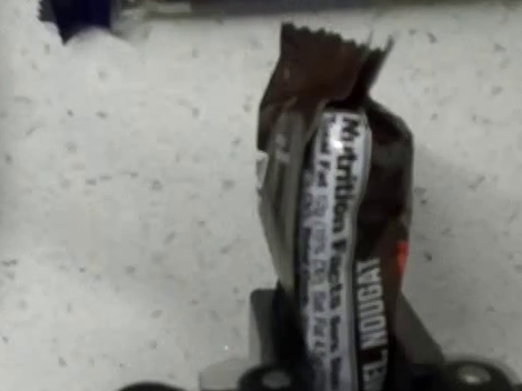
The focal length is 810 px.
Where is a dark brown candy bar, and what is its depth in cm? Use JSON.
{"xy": [334, 141], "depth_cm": 12.8}
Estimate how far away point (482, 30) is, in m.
0.192
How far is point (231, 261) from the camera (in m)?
0.227
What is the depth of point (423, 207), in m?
0.214
